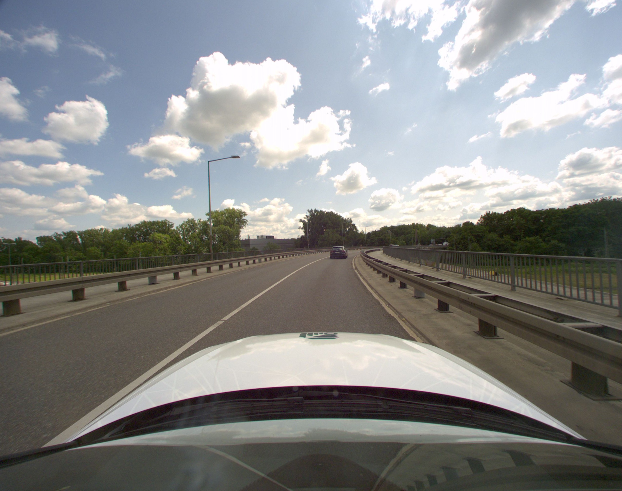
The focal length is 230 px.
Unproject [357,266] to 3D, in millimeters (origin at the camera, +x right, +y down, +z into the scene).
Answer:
(2914, 1526, 16028)

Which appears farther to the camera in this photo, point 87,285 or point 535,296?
point 87,285

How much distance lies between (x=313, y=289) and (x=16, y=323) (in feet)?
22.4

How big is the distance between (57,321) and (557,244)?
376 feet

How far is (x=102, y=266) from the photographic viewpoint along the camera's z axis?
32.1 ft

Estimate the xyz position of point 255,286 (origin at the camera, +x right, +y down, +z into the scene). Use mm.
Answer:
(-2236, 1586, 8773)

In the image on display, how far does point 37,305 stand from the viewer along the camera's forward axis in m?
5.92

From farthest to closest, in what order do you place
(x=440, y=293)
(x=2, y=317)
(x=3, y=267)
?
1. (x=3, y=267)
2. (x=2, y=317)
3. (x=440, y=293)

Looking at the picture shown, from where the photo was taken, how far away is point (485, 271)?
752 cm

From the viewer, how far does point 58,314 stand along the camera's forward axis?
5213mm

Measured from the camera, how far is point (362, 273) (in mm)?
11856

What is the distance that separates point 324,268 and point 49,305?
12.1 m

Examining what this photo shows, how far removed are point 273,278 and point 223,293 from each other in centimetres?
339

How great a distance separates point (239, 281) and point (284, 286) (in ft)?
8.42

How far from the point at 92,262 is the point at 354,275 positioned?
37.0 ft

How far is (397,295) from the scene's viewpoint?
6.52 m

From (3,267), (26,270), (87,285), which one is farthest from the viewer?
(26,270)

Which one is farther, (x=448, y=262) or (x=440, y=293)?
(x=448, y=262)

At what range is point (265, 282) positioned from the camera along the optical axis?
977 centimetres

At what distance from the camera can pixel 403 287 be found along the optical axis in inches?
294

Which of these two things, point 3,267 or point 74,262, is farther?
point 74,262

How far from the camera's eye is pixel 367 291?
7.68 m

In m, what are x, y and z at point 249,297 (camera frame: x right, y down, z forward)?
(-1.91, 1.55, 6.79)
